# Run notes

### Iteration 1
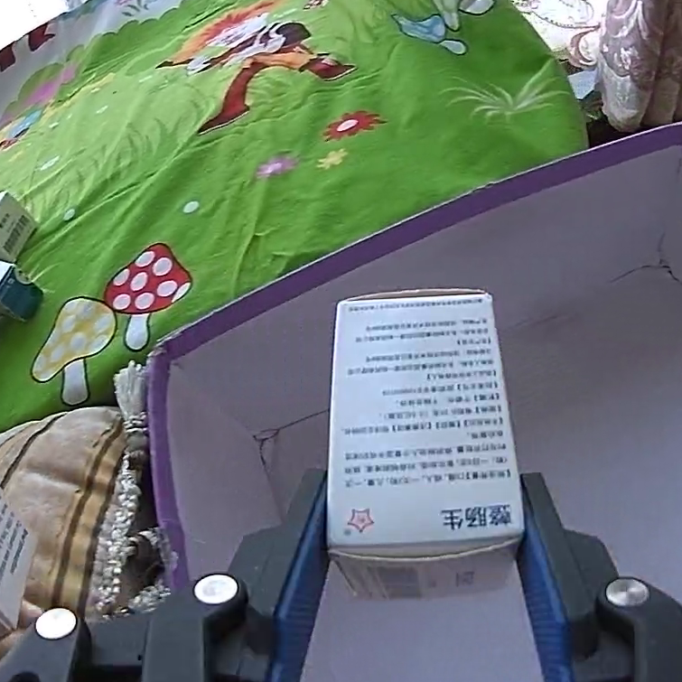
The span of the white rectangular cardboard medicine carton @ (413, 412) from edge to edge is 4 cm.

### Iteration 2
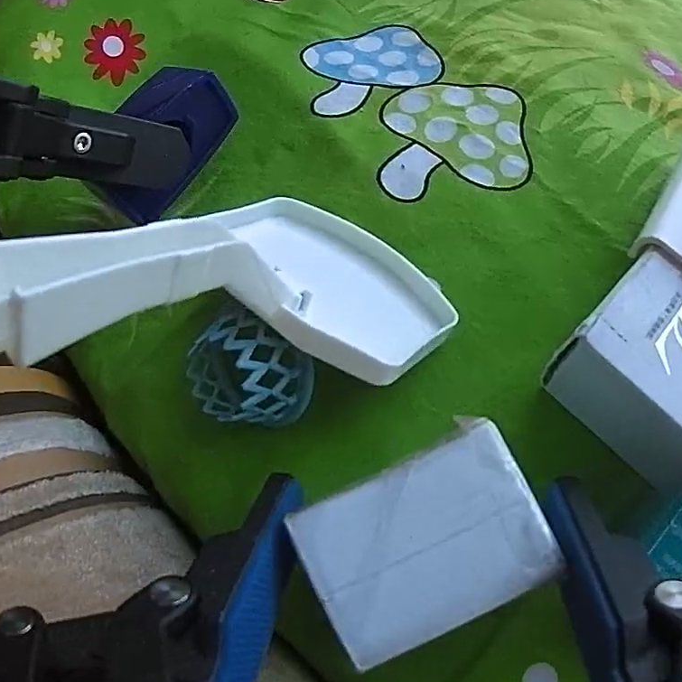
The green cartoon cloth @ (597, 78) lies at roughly 20 cm from the camera.
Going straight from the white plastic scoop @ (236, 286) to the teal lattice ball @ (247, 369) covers 3 cm.

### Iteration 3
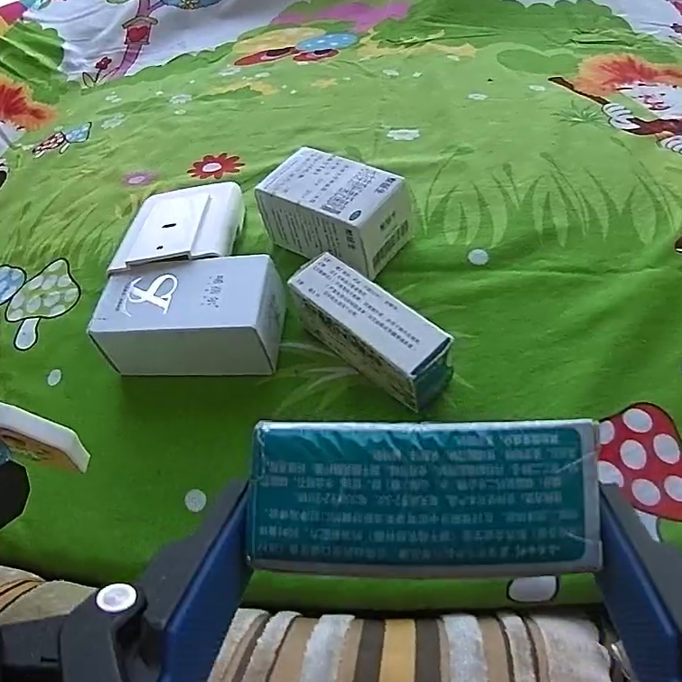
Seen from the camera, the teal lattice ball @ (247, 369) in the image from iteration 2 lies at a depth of 12 cm.
